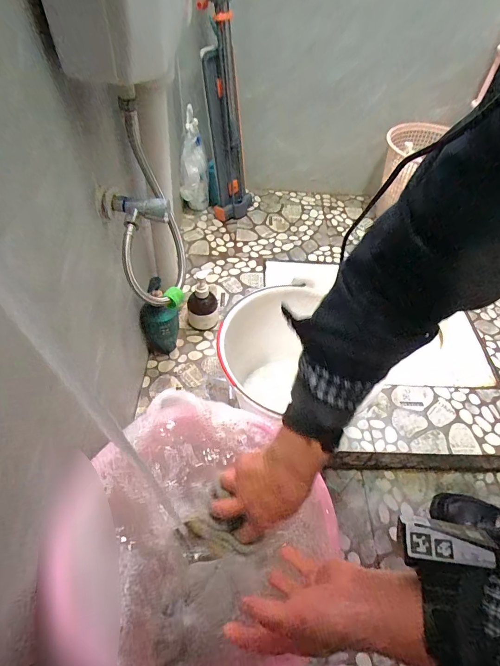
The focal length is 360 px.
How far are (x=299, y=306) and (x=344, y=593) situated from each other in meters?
0.517

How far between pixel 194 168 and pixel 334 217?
49.0 centimetres

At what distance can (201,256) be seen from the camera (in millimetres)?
1042

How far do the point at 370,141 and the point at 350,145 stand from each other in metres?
0.063

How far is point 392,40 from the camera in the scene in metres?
0.965

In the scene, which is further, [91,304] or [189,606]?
[91,304]

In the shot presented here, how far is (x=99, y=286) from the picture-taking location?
0.601 metres

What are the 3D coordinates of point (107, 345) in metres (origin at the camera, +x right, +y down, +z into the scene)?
(-0.266, 0.024, 0.665)

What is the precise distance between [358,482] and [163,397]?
478mm

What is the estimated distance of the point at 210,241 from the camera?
1.085 m

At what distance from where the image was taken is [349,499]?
0.735 meters

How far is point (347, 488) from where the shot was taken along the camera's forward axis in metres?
0.747

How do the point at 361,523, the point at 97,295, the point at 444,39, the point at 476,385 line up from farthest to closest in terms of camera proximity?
the point at 444,39, the point at 476,385, the point at 361,523, the point at 97,295

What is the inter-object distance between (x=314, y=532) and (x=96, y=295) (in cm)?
49.2

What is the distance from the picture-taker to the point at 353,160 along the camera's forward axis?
1.213 m

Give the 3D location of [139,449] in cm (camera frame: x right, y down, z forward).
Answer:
(-14.8, 15.6, 47.7)

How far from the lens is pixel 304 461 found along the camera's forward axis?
0.370 metres

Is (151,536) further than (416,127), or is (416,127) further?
(416,127)

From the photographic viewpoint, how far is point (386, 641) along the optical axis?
0.258 meters

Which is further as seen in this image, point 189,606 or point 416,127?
point 416,127

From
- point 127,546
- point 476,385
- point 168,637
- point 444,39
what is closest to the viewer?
point 168,637

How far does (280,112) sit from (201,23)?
396mm

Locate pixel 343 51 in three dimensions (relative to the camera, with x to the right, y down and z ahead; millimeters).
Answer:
(303, -909, 1144)
